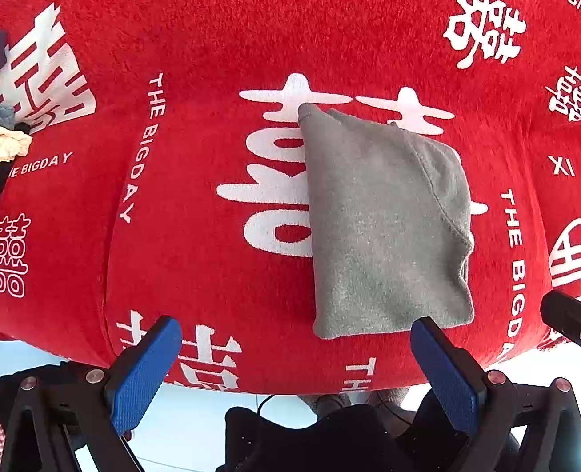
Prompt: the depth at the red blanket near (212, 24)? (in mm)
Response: Approximately 314 mm.

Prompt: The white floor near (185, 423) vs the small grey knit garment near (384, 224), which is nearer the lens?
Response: The small grey knit garment.

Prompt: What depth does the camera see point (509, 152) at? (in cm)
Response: Approximately 39.1 cm.

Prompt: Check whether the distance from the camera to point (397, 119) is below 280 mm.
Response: No.

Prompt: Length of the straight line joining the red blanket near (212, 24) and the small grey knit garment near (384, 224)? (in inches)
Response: Approximately 15.0 in.

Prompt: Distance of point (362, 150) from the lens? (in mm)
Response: Approximately 310 mm.

